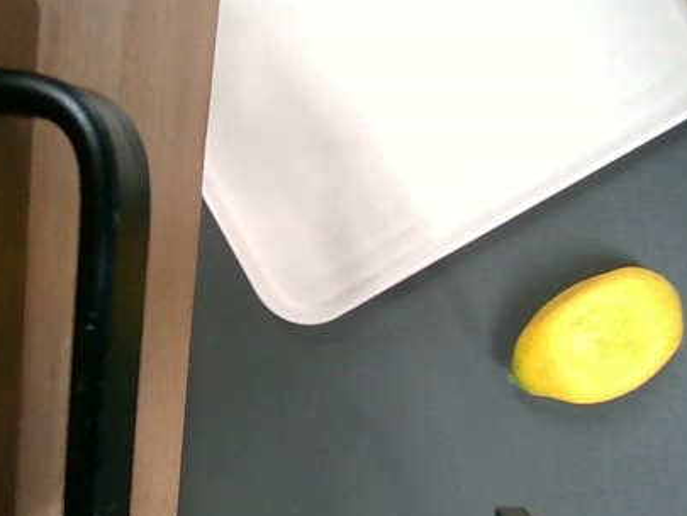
The distance from the black handle near x=109, y=313 to the spot at pixel x=234, y=196 is 28.2 centimetres.
The spot at pixel x=246, y=253 and the spot at pixel x=618, y=29 sit about 22.9 centimetres from each other.
The Euclidean distance from the spot at pixel x=67, y=68 to the spot at pixel x=482, y=306 measures 26.0 centimetres.
When the spot at pixel x=67, y=68 and the black handle near x=109, y=313 are compared by camera distance, the farther is the spot at pixel x=67, y=68.
Seen from the camera, of the spot at pixel x=618, y=29 and the spot at pixel x=246, y=253 the further one is the spot at pixel x=246, y=253.
